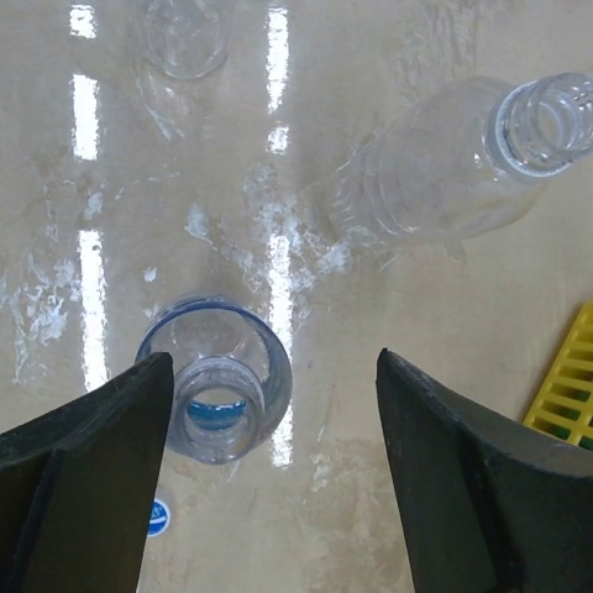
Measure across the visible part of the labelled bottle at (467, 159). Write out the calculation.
Actual size: about 6.0 cm
Edges: (426, 101), (512, 220)
Size in pixels = sqrt((512 - 426)^2 + (220 - 101)^2) = 147 px
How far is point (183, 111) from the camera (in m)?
0.328
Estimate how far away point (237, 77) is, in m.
0.330
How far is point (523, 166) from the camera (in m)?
0.157
